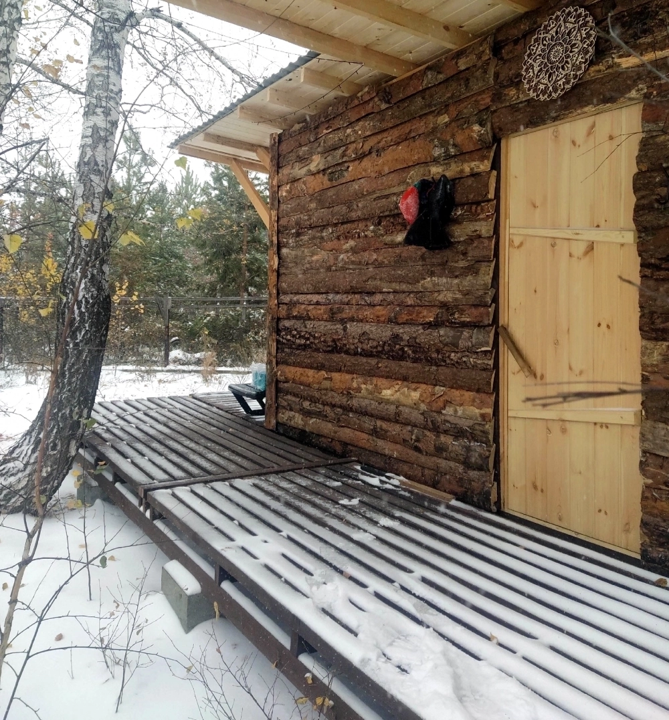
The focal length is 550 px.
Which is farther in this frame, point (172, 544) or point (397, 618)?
point (172, 544)

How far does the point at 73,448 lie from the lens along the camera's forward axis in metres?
4.52

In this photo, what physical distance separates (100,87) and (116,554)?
3674 mm

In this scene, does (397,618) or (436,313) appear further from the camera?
(436,313)

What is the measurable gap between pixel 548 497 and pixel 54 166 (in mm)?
3202

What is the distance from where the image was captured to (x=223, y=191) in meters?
13.4

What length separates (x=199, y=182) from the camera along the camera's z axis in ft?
54.4

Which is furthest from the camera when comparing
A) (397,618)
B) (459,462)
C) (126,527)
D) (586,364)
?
(126,527)

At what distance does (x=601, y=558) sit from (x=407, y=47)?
11.3 ft

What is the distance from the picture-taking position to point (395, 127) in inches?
164

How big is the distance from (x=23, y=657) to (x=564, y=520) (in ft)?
10.1

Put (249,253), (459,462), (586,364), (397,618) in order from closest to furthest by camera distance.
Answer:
(397,618)
(586,364)
(459,462)
(249,253)

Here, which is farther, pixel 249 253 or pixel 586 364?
pixel 249 253

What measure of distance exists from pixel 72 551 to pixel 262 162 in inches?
179

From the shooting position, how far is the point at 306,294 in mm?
5277

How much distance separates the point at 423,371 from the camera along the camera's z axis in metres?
3.93

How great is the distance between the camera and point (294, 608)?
2.25m

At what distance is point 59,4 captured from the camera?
12.8ft

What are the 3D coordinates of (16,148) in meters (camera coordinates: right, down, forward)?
(-1.40, -0.93, 2.43)

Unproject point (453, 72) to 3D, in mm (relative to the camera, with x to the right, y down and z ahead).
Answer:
(783, -1898, 3633)

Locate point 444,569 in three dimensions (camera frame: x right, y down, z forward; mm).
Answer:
(519, 987, 2596)

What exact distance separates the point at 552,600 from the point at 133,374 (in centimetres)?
973

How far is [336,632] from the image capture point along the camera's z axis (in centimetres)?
209
